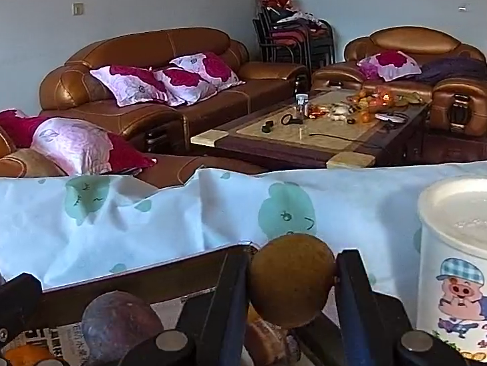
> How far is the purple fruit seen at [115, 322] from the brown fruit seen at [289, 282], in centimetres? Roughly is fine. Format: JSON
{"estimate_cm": 14}
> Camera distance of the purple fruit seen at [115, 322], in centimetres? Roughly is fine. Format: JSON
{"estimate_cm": 19}
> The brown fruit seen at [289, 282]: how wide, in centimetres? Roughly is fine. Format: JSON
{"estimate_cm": 2}
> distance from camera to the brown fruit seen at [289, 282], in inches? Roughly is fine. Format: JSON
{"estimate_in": 4}
